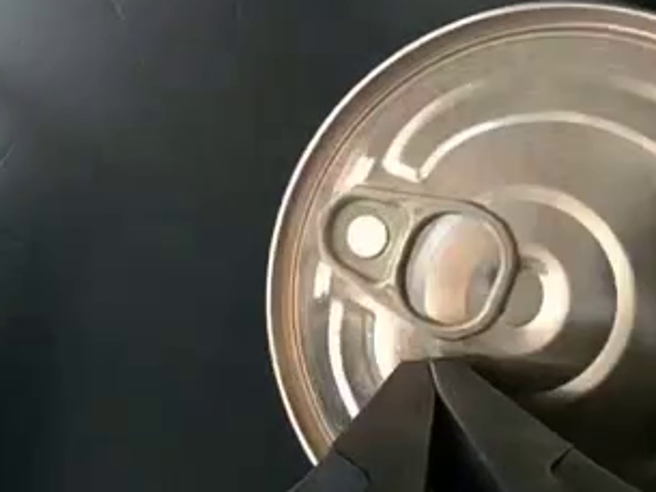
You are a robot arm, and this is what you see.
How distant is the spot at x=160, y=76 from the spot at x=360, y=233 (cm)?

My estimate is 7.1 cm.

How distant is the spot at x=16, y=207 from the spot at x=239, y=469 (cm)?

My estimate is 8.4 cm.

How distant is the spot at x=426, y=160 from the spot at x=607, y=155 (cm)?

My estimate is 3.2 cm.

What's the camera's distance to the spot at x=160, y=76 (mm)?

Approximately 169 mm.

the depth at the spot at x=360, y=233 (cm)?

Maybe 13.0 cm.

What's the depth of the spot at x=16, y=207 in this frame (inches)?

6.7 in.

